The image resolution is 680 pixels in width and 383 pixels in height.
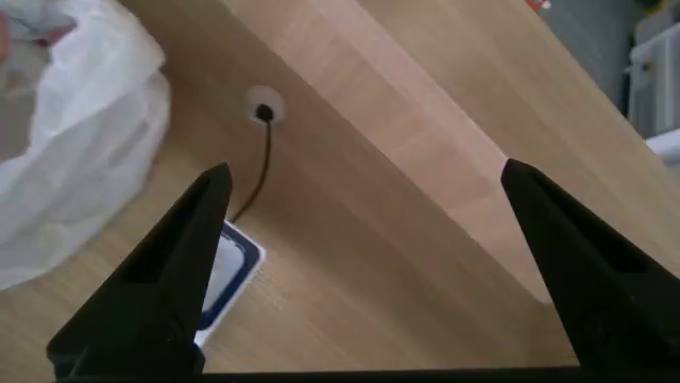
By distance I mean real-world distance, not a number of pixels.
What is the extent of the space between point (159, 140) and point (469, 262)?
0.49m

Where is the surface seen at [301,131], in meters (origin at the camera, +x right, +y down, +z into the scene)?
(-0.053, -0.083, 0.479)

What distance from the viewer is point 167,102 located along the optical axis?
0.37 meters

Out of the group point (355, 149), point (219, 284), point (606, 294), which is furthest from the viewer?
point (355, 149)

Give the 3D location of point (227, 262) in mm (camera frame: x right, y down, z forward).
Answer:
(-122, 77, 380)

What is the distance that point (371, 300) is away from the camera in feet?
1.52

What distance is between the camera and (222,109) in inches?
17.04

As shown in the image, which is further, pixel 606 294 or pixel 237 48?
pixel 237 48

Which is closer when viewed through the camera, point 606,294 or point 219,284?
point 606,294

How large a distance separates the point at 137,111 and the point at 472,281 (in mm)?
525

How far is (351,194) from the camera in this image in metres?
0.49

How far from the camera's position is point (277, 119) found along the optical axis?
467 mm

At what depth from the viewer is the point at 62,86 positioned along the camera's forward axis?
262 mm

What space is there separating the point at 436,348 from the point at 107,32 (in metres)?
0.53

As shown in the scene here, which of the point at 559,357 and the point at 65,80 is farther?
the point at 559,357

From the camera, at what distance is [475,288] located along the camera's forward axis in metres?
0.57

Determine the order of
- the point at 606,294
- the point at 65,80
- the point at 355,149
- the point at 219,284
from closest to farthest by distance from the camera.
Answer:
the point at 606,294 < the point at 65,80 < the point at 219,284 < the point at 355,149

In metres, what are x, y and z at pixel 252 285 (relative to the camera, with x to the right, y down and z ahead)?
(-0.098, 0.106, 0.391)

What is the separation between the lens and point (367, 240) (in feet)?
1.59

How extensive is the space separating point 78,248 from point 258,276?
0.18 m

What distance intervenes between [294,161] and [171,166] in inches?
5.88

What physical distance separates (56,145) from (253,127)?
8.48 inches

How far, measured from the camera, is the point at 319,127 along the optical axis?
19.51 inches
